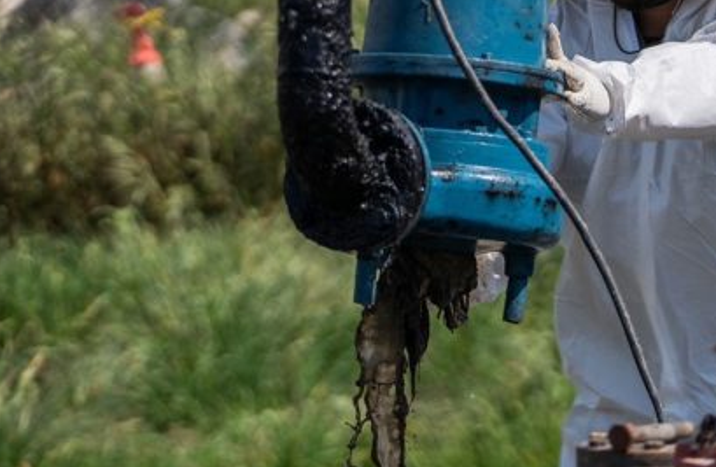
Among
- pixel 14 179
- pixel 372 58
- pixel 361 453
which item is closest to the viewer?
pixel 372 58

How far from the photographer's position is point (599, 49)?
6198mm

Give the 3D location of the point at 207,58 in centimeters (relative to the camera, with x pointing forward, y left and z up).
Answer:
(1301, 49, 57)

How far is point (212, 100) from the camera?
40.6 feet

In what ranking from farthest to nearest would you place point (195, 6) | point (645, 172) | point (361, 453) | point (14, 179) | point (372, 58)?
point (195, 6) > point (14, 179) > point (361, 453) > point (645, 172) > point (372, 58)

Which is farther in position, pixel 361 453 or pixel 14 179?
pixel 14 179

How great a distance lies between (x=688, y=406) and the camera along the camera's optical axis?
6.25 m

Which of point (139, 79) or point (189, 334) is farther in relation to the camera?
point (139, 79)

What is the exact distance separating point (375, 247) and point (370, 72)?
10.7 inches

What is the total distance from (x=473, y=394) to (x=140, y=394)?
0.85 meters

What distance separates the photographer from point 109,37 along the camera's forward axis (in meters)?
13.0

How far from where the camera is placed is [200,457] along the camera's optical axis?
976 centimetres

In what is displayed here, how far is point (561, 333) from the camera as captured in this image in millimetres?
6614

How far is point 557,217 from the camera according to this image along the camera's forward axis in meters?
4.73

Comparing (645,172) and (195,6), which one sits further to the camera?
(195,6)

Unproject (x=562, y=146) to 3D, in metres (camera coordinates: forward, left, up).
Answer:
(6.33, -0.33, 0.14)

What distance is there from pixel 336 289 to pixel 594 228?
4.73 m

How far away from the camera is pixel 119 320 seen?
10.7 meters

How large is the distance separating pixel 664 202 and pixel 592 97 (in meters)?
1.41

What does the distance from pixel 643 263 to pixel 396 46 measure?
1.75 m

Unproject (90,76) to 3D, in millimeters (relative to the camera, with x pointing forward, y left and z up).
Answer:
(12545, 840, 494)

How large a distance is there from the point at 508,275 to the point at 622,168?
4.62ft

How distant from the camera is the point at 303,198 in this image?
4420mm
